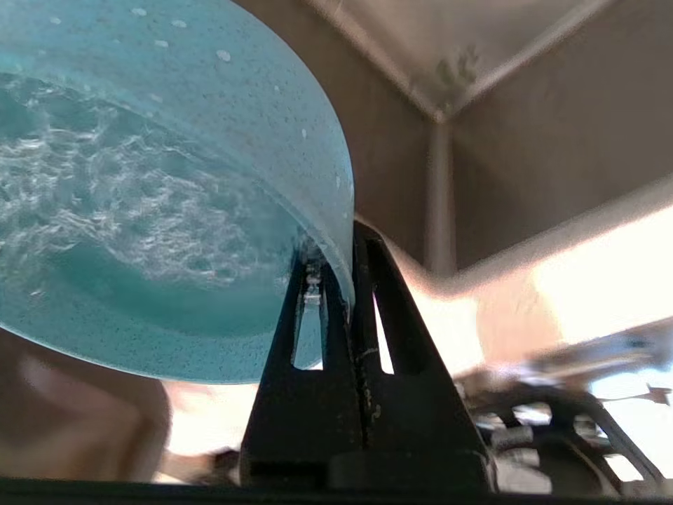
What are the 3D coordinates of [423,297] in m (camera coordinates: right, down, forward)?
(0.069, 0.036, 0.370)

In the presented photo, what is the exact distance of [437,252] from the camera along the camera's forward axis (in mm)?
366

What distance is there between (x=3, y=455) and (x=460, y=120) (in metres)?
0.515

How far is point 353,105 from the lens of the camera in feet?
1.256

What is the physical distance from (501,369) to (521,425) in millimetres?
57

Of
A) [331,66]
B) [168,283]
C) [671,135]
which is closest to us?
[168,283]

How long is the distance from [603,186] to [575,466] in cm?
24.2

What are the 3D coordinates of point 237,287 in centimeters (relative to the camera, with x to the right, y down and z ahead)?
(-4.0, 1.4, 17.8)

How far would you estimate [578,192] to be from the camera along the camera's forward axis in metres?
0.305

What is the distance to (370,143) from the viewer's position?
0.377m

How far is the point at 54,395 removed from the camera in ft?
1.329

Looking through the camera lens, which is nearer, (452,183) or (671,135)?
(671,135)

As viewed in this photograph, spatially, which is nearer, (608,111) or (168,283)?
(168,283)

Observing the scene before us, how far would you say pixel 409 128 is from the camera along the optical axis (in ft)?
1.402

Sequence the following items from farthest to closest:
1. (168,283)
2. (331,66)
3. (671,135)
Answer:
(331,66) > (671,135) > (168,283)

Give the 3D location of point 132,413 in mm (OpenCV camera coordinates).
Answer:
(-214, 168, 453)

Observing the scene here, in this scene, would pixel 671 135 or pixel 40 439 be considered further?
pixel 40 439

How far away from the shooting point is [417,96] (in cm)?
46.0

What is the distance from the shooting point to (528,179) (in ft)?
1.129

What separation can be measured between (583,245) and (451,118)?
209 mm

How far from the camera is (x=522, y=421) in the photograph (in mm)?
421

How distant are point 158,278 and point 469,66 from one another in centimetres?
37.5

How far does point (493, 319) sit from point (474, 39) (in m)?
0.251
